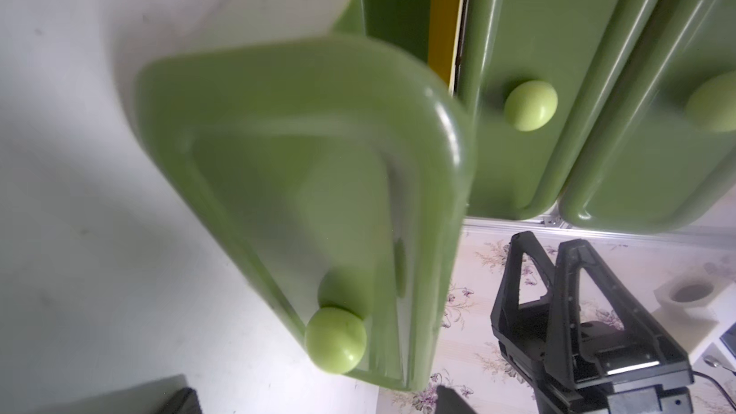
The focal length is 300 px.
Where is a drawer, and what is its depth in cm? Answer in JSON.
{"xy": [555, 23], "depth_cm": 14.0}
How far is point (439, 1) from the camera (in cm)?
14.7
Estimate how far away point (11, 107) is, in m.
0.047
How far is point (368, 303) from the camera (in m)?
0.102
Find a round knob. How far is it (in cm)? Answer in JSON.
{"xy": [531, 102], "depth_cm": 15.5}
